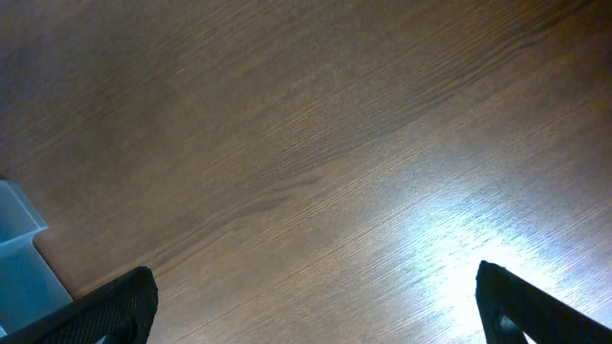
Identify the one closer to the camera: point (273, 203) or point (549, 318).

Of point (273, 203) and point (549, 318), the one in front from the camera's view is point (549, 318).

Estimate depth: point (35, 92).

Point (35, 92) has a depth from the camera of 31.7 cm.

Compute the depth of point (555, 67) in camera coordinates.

The depth of point (555, 67) is 32.2 cm.

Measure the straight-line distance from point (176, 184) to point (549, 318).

A straight line from point (176, 184) to point (549, 318) would be 31.8 cm long.

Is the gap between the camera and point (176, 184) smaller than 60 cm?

yep

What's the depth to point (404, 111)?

From the lens, point (404, 111) is about 32.3 cm away.

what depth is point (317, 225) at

The distance from the camera to point (317, 225) comes out to 32.8 cm.

